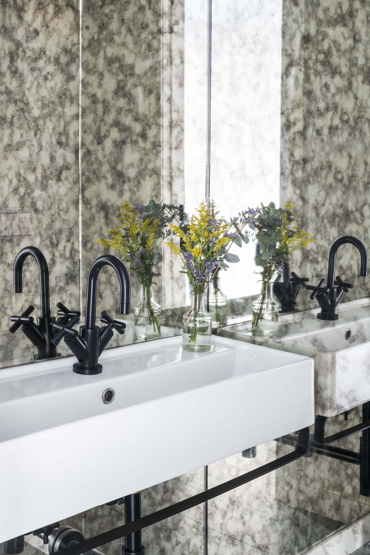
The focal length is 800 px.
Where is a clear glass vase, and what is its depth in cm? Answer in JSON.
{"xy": [196, 326], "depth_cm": 169.8}
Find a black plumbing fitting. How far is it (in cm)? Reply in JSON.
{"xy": [92, 332], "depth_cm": 150.9}
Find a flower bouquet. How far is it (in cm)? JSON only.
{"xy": [204, 266], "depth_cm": 171.7}
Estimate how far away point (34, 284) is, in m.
1.582
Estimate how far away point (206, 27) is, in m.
1.883
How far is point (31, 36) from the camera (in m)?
1.550
